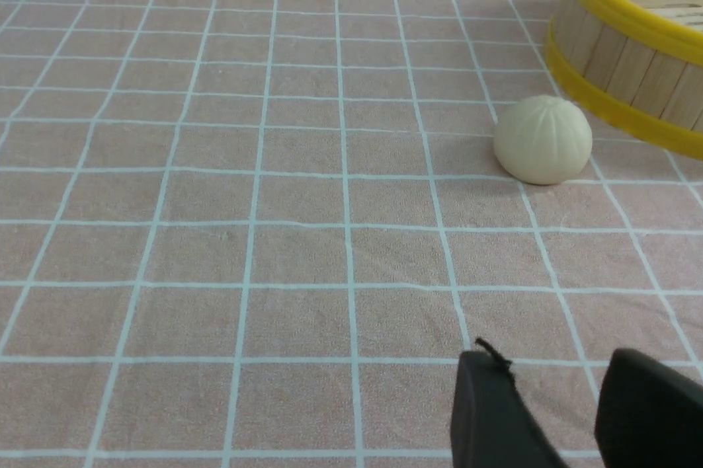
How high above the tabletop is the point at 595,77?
0.8 inches
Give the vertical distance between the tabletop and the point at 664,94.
1.2 inches
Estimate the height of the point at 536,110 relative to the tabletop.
1.5 inches
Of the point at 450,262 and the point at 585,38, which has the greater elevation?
The point at 585,38
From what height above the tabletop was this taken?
8.1 inches
